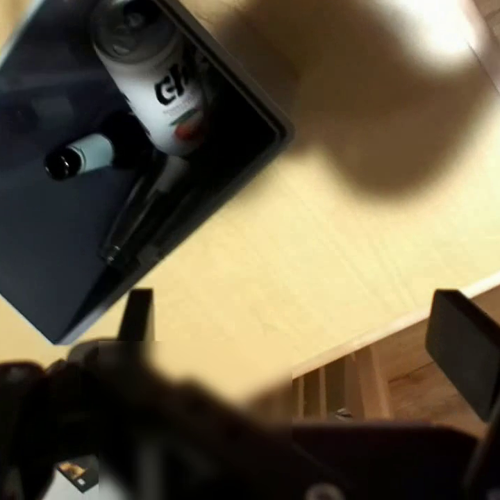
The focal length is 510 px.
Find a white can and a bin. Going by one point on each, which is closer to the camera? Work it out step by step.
White can: pixel (162, 96), depth ≈ 33.8 cm
Bin: pixel (3, 236), depth ≈ 38.5 cm
Comparison: 33.8 < 38.5
Closer: white can
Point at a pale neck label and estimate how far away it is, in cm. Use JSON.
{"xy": [94, 153], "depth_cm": 46.6}
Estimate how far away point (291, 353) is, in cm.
71.9
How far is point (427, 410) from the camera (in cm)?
173.2
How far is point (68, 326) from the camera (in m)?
0.362
